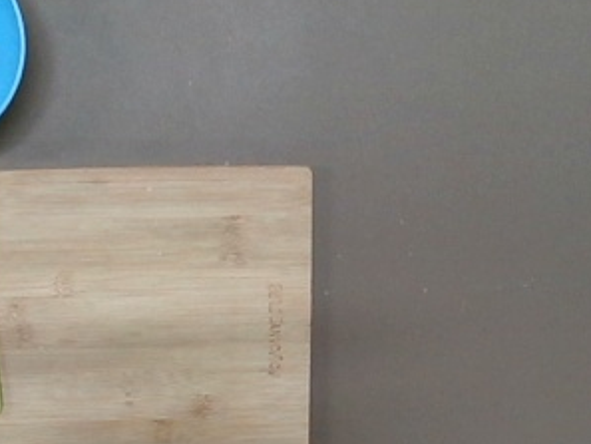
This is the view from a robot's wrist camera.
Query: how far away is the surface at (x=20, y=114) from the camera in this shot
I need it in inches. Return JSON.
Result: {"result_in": 21}
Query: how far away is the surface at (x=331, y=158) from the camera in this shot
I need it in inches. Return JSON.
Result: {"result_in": 23}
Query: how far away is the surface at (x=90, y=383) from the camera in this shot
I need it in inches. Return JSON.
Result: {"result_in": 21}
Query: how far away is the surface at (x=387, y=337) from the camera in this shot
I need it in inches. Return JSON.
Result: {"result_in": 23}
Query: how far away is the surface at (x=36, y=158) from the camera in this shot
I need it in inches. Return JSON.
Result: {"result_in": 21}
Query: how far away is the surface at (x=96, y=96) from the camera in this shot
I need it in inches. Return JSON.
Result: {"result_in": 21}
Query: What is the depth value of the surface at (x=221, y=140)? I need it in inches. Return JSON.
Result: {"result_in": 22}
